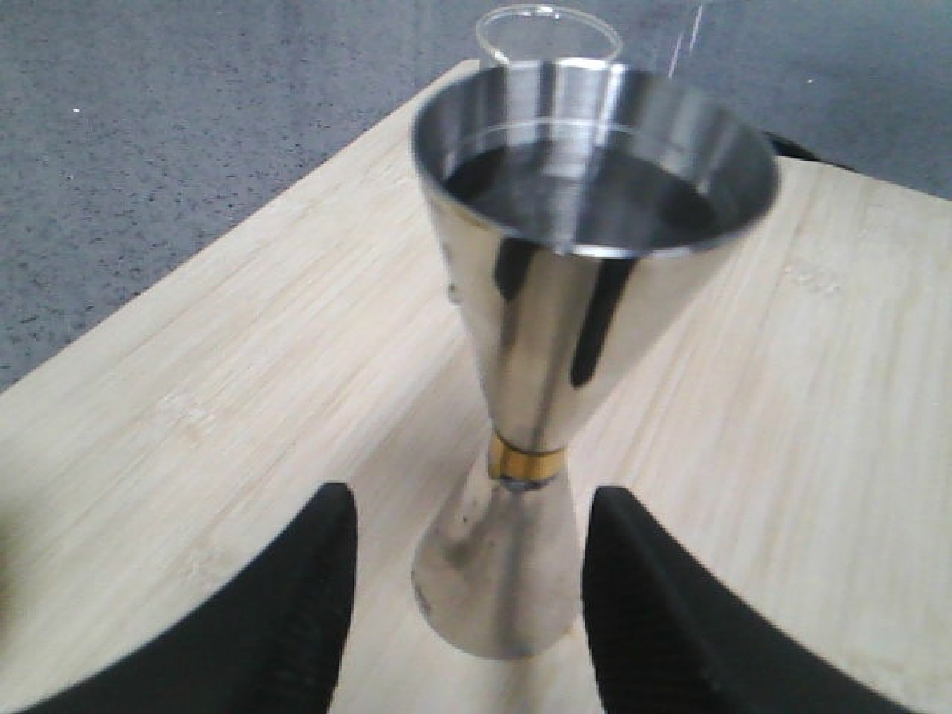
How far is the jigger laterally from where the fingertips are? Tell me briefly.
17 mm right, approximately.
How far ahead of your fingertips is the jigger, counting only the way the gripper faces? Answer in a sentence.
That'd be 9 mm.
